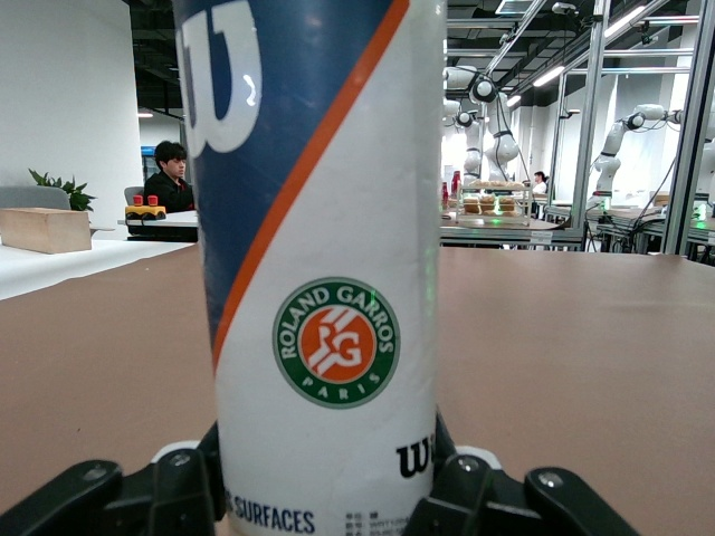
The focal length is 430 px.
**Question:** What's the spacing between the jaw tips and the can located at (324, 258)? Answer in inches.
**Answer:** 3.7 inches

